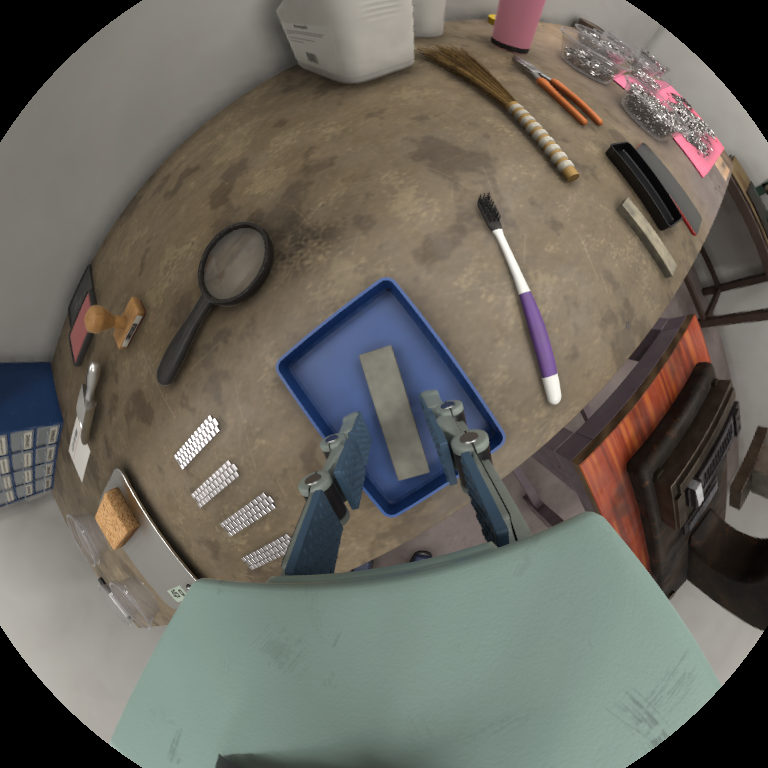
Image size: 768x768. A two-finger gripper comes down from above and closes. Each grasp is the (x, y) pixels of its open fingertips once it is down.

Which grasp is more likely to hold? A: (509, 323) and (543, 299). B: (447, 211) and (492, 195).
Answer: A

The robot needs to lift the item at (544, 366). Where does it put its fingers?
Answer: [[505, 299], [538, 290]]

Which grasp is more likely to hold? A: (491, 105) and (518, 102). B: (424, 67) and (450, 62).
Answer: A

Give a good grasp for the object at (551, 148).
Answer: [[486, 108], [526, 104]]

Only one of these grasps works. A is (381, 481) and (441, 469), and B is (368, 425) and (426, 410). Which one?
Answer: B

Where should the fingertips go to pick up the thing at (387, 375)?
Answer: [[366, 422], [425, 404]]

